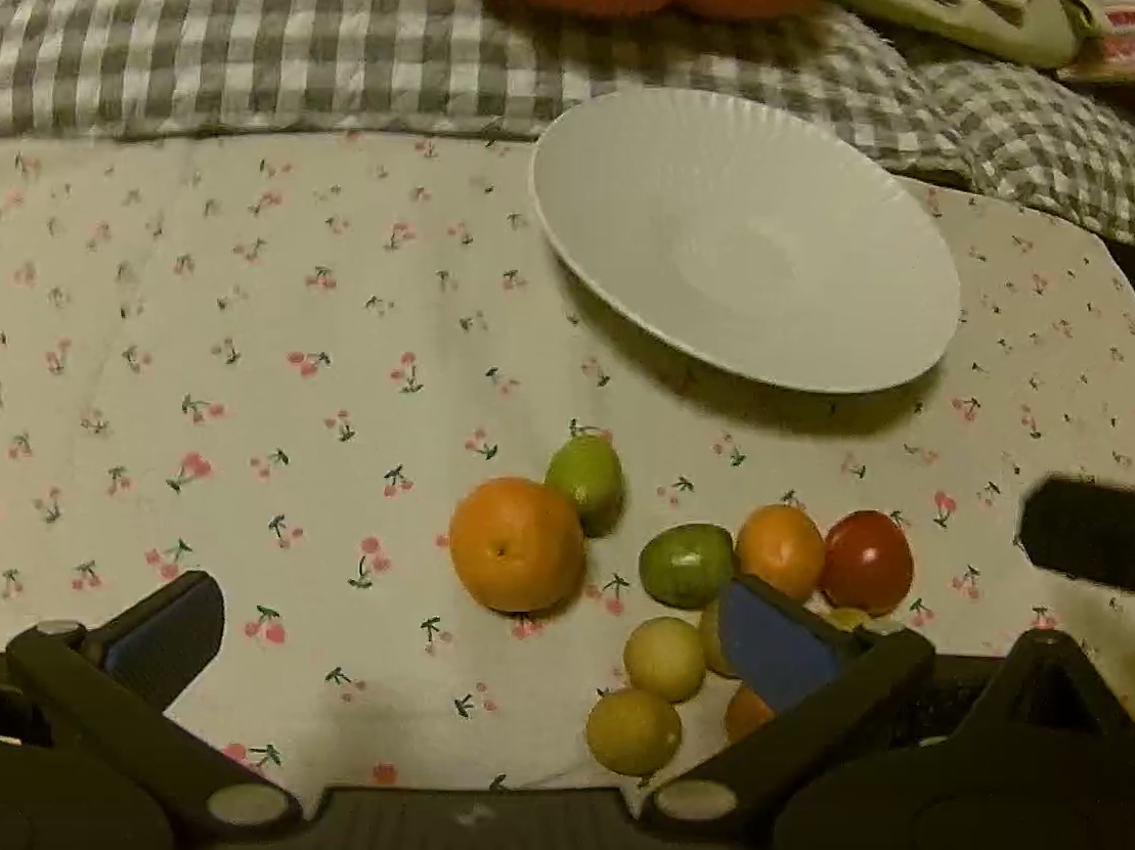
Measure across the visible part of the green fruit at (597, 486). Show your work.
Real size ≈ 3.2 cm
Endpoints: (565, 444), (620, 516)
Apparent size = sqrt((620 - 565)^2 + (516 - 444)^2) = 91 px
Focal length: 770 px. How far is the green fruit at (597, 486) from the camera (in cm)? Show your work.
Depth = focal length * real size / apparent size = 770 * 3.2 / 91 = 27.1 cm
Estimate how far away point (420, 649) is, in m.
0.233
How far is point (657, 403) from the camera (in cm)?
30.1
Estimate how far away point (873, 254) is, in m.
0.343
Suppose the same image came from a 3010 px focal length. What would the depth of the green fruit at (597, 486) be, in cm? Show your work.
Depth = focal length * real size / apparent size = 3010 * 3.2 / 91 = 105.8 cm
